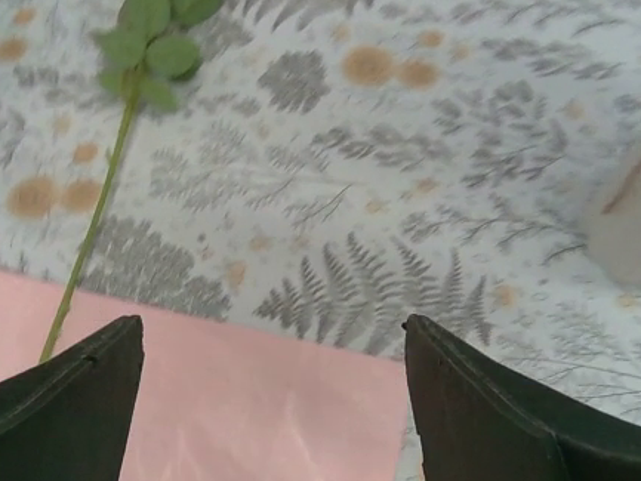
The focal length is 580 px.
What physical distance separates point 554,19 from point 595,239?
0.206 metres

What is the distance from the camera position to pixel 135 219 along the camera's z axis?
43.0cm

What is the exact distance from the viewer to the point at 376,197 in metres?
0.430

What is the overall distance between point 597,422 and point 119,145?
0.417 m

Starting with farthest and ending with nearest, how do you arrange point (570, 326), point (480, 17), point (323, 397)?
point (480, 17) → point (570, 326) → point (323, 397)

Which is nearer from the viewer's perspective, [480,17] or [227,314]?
[227,314]

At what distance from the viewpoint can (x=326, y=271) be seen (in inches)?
16.07

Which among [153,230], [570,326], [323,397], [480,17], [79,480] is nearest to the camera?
[79,480]

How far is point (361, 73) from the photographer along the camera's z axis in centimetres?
47.7

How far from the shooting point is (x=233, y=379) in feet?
1.211

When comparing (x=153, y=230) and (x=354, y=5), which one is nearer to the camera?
(x=153, y=230)

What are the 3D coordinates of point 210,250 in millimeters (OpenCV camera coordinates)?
(-80, 8, 418)

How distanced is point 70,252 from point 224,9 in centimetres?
25.2

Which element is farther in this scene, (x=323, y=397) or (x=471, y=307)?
(x=471, y=307)

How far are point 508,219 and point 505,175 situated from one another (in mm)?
36

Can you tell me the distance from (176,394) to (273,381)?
64 mm

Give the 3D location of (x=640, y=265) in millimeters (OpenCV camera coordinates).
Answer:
(196, 16, 369)

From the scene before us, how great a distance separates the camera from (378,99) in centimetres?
46.5

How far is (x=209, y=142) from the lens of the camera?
1.494ft

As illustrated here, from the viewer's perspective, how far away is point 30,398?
87mm

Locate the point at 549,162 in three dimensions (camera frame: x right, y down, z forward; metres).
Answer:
(0.166, -0.057, 0.437)

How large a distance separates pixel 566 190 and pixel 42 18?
1.544 feet

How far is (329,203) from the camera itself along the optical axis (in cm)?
43.0
